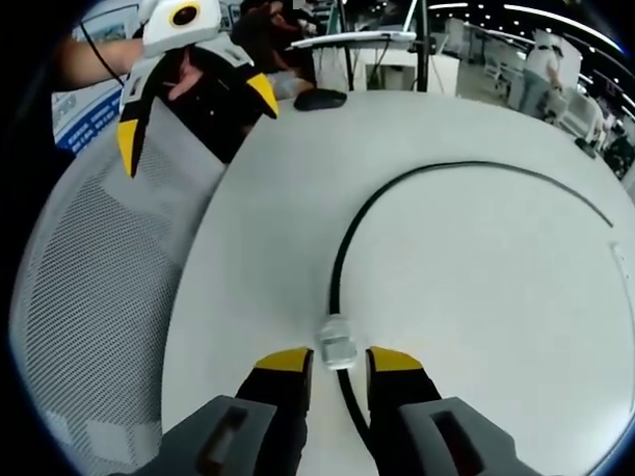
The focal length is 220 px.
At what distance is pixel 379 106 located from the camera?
338 millimetres

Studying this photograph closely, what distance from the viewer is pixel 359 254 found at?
165 millimetres

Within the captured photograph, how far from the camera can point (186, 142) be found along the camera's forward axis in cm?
23.6

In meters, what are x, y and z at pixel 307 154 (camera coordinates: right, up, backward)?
(-0.014, 0.105, -0.262)

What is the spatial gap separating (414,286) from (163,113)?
34.0 cm

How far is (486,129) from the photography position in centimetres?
27.1

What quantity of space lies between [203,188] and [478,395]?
347 millimetres

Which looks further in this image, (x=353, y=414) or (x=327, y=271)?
(x=327, y=271)

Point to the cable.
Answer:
(336, 265)

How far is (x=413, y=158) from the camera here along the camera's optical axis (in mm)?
229

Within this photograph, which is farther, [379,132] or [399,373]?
[379,132]

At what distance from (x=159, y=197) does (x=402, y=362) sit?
275 mm

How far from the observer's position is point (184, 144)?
234 mm

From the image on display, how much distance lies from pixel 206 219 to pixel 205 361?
0.147m

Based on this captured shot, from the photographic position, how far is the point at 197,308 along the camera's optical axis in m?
0.157

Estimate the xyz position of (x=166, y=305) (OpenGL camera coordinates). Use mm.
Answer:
(-159, -68, -183)

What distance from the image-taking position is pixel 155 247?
193 millimetres

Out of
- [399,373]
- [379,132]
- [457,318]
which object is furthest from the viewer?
[379,132]

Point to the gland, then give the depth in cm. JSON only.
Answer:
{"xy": [339, 349], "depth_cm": 10.9}
